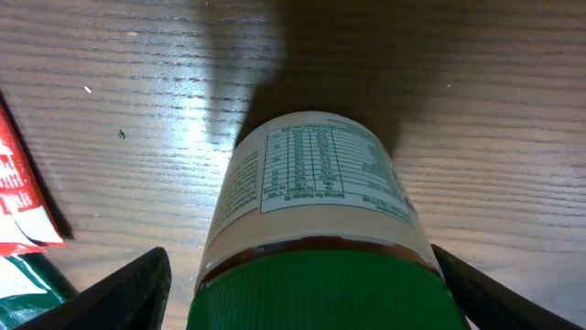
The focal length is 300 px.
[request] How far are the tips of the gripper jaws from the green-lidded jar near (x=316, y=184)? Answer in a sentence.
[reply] The green-lidded jar near (x=316, y=184) is located 38 millimetres from the end effector's fingertips.
